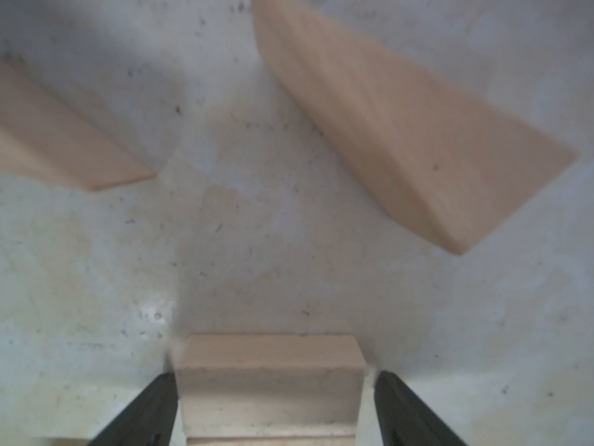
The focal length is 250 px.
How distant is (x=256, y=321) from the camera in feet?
0.28

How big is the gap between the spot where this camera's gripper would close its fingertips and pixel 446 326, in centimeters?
6.3

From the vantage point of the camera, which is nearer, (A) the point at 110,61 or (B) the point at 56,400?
(A) the point at 110,61

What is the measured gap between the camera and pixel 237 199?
0.241ft

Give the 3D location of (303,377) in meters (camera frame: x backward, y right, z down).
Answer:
(-0.078, 0.002, 0.045)

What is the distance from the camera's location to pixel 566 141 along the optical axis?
0.08m

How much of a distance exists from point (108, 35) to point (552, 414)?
0.664 feet

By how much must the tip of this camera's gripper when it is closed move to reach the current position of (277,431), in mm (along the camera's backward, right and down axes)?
(11, 0, 13)

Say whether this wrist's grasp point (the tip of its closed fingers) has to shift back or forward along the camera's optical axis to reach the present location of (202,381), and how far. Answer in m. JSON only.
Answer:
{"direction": "back", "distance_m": 0.019}

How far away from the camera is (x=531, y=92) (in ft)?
0.24

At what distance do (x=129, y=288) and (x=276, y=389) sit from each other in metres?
0.06

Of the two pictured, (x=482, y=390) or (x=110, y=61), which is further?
(x=482, y=390)

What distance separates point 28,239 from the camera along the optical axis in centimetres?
7.0

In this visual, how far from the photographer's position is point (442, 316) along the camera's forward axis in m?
0.09

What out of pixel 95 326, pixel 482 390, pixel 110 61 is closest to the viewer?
pixel 110 61

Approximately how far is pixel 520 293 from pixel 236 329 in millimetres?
100

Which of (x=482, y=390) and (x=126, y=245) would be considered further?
(x=482, y=390)

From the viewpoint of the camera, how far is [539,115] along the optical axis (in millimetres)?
76

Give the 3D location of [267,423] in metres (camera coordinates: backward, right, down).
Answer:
(-0.082, -0.010, 0.063)

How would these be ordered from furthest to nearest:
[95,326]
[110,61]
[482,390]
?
[482,390], [95,326], [110,61]

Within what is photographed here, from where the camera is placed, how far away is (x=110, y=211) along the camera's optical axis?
0.07 metres

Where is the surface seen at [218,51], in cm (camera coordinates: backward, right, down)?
(-6.3, -2.0, -4.0)

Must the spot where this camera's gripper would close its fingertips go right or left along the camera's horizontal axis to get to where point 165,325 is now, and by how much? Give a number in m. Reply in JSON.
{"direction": "left", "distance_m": 0.039}

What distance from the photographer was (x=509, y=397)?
0.11 meters

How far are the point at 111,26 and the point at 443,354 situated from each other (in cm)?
14.1

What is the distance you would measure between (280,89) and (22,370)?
0.13m

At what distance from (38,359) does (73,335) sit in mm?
18
